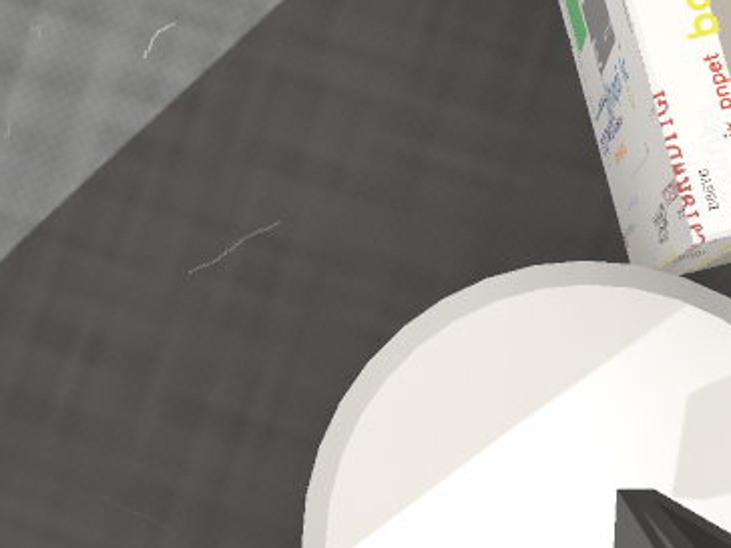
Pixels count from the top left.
How much more distant than the can at (x=521, y=508) is the point at (x=454, y=73)? I need it in mm.
=> 44
If I'm looking through this camera, how far away is the point at (x=517, y=276)? I need it in mm.
=> 179
Estimate the distance from the camera to the point at (x=121, y=7). I need it in mm.
=> 223
How far from the camera would you say the point at (x=51, y=456) is? I need it in mm.
=> 215
How far off is the point at (x=57, y=510) from whoever took this picture? I need it in mm.
=> 214
How far does the camera sit from the point at (x=254, y=165)? I need it in mm.
=> 218
How far into the scene is the point at (x=55, y=201), counting from the camera? I need it in mm.
=> 220
